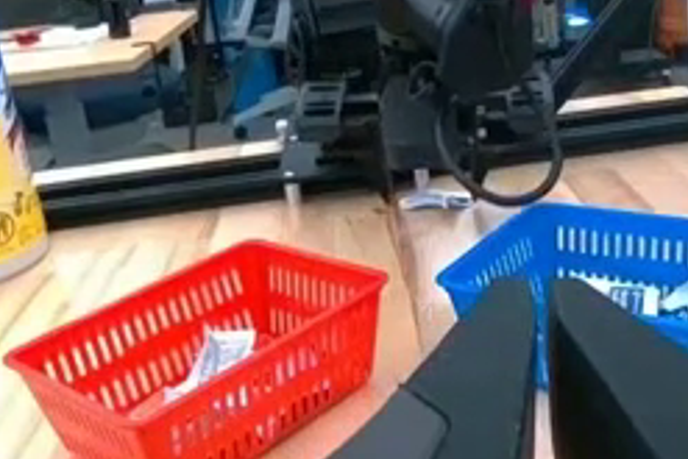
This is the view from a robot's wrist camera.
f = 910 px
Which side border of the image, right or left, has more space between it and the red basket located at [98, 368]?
right
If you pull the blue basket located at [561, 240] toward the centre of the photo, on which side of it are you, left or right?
left
